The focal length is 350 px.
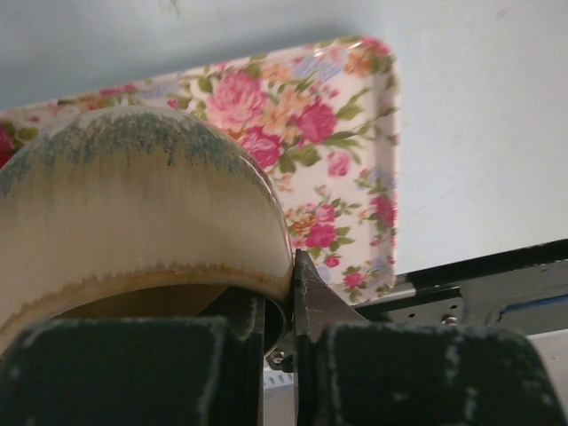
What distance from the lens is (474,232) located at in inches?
11.04

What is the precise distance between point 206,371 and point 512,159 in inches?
10.62

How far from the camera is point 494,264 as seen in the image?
31.6 centimetres

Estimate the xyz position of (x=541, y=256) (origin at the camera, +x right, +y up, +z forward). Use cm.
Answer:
(23.0, -3.6, 30.9)

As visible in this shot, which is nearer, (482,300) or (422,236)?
(422,236)

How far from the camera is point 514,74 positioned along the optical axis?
20.3 cm

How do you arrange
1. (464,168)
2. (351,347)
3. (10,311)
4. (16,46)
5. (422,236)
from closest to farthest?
(351,347), (10,311), (16,46), (464,168), (422,236)

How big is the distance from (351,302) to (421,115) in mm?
162

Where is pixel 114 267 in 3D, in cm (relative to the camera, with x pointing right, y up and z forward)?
(-3.8, -1.1, 7.5)

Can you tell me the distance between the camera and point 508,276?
1.043ft

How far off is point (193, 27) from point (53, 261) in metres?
0.14

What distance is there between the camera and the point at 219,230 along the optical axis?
0.289 ft

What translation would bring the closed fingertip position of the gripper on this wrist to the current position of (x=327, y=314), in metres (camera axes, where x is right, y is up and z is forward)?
(0.011, -0.005, -0.070)

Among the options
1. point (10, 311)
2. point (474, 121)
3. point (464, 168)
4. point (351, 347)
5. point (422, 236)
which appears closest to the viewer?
point (351, 347)

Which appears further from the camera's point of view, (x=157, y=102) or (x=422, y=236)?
(x=422, y=236)

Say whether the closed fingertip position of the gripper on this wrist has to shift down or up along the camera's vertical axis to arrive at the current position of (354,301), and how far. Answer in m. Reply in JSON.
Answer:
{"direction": "down", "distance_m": 0.056}

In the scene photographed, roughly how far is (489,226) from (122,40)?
0.934 feet

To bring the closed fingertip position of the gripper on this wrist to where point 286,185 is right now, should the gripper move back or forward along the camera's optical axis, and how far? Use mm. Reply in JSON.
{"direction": "forward", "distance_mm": 84}

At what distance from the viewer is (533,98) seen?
0.698 ft

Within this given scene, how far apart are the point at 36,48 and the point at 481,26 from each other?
0.23m

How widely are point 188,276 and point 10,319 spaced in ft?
0.13

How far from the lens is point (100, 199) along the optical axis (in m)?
0.08

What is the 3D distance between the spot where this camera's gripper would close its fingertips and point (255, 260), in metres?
0.06

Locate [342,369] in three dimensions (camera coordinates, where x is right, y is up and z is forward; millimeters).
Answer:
(5, -14, 31)

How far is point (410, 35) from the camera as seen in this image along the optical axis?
185mm

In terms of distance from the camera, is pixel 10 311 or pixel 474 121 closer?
pixel 10 311

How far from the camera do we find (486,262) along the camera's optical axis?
31.6 centimetres
